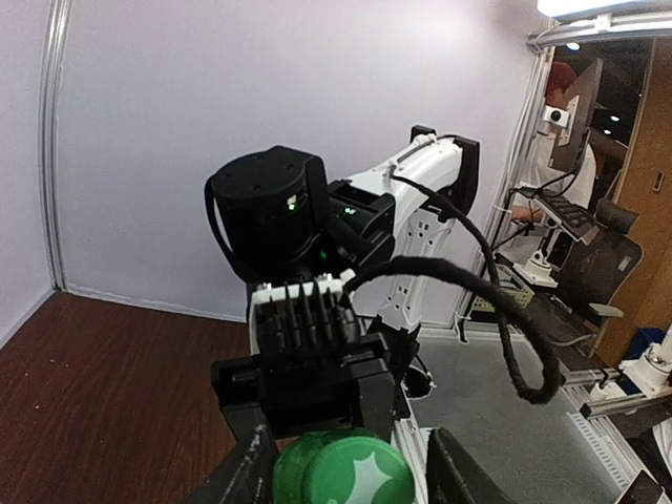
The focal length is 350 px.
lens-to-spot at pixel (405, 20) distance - 0.566 meters.
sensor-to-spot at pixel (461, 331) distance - 0.841 meters.
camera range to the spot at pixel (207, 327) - 0.683 meters.
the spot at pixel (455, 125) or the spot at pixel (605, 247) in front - The spot at pixel (455, 125).
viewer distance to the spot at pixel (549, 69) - 0.600 meters.
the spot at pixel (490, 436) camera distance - 0.545 meters.
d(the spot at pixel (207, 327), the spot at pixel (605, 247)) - 2.202 meters.
